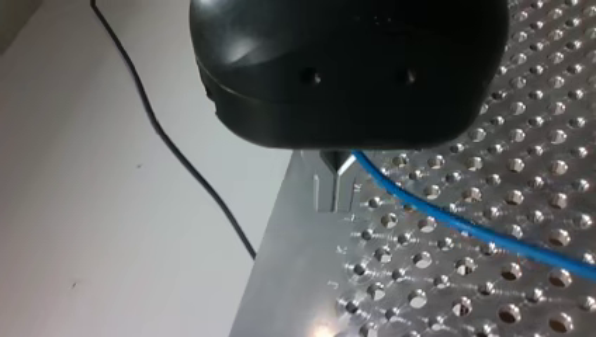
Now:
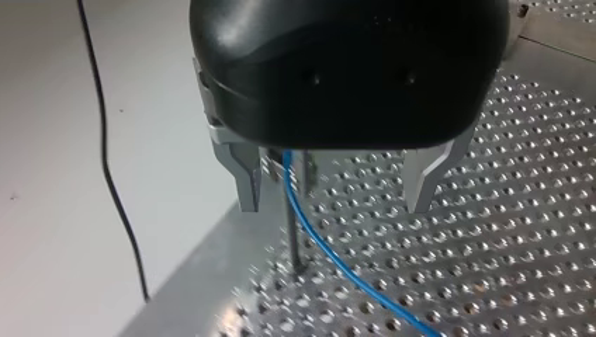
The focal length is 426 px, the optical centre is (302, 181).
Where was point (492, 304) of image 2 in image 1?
out of view
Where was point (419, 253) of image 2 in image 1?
[544, 60]
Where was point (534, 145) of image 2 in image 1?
out of view
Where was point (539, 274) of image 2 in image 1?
out of view
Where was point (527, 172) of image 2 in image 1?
out of view
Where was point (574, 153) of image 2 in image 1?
out of view
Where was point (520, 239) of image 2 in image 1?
out of view
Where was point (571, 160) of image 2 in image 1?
out of view
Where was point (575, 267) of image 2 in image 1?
out of view
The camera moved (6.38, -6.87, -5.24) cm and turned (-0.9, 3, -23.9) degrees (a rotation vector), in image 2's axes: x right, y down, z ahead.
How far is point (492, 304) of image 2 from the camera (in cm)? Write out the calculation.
Same point in image 1: out of view, so can't triangulate
Estimated depth ≈ 29.9 cm
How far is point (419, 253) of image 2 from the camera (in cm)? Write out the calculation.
Same point in image 1: (544, 60)
Lens distortion: small
Corrected for the turn = (544, 60) rotated by (0.9, -3, 23.9) degrees = (545, 158)
Disparity in x = 545 - 419 = 126 px
Pixels from centre = 545 - 302 = 243 px
Depth = (focal length · move right - pixels from centre · move ahead) / disparity = (426 · 6.38 - 243 · (-5.24)) / 126 = (2717.88 - (-1273.32)) / 126 = 3991.2 / 126 = 31.7 cm
